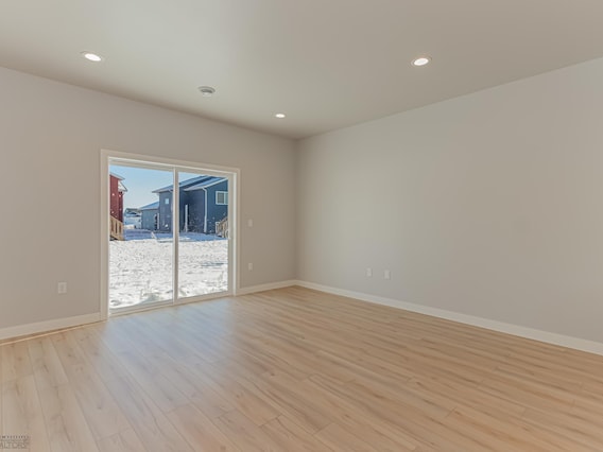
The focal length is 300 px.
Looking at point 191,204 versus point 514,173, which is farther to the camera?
point 191,204

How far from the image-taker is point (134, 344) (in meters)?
3.11

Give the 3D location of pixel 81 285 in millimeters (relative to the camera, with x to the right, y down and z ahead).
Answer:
(-2684, 731, 3722)

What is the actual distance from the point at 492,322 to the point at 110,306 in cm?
481

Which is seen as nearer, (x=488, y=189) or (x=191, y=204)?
(x=488, y=189)

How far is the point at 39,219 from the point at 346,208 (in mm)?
4124

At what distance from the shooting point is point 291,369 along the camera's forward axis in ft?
8.44

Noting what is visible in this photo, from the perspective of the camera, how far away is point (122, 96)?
393 cm

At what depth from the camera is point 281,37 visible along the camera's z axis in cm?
261

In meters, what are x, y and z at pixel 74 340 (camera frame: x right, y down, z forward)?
(-2.38, 1.20, 3.20)

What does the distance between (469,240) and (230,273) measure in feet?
12.1

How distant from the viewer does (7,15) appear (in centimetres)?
236

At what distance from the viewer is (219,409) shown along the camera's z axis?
6.66ft

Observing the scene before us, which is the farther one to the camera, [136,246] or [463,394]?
[136,246]

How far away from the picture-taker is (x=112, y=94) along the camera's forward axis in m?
3.90

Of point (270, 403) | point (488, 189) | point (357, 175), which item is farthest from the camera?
point (357, 175)

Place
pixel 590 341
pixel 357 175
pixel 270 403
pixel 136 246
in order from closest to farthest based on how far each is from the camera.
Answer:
1. pixel 270 403
2. pixel 590 341
3. pixel 136 246
4. pixel 357 175

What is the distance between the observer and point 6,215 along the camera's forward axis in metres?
3.26

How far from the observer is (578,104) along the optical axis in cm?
303

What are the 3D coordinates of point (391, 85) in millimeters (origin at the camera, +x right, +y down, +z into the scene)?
(1049, -1645, 3536)

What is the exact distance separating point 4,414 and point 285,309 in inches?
116

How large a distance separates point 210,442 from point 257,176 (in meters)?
4.33

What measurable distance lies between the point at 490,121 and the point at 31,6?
4.48m
